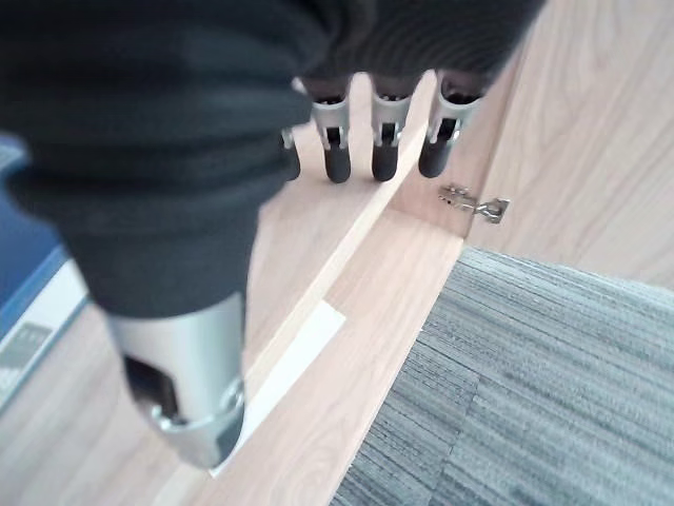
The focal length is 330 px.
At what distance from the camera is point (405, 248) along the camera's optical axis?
0.533 metres

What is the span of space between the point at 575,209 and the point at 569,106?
0.482 feet

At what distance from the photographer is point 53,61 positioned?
0.143ft

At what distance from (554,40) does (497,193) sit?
0.628 ft

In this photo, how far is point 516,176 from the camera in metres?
0.427

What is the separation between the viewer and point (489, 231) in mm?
524

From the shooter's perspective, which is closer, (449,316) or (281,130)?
(281,130)

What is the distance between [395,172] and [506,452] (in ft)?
1.359

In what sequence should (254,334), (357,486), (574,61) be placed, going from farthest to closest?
(357,486)
(574,61)
(254,334)

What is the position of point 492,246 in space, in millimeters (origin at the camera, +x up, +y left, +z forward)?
(39, -282, 547)

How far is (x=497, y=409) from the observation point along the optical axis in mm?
442

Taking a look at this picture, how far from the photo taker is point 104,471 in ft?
0.446

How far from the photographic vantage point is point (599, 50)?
0.294 m

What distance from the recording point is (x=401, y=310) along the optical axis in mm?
481

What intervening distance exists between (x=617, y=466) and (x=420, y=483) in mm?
255

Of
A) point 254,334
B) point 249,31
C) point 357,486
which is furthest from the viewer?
point 357,486

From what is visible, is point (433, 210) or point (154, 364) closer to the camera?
point (154, 364)

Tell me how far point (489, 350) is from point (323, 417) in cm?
26.6

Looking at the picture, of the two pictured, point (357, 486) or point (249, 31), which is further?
point (357, 486)

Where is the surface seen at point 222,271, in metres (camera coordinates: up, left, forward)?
(0.000, 0.018, 0.062)

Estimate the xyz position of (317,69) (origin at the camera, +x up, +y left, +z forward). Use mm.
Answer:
(43, 1, 72)

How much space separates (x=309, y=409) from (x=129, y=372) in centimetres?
37.3

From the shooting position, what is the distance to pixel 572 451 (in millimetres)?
420
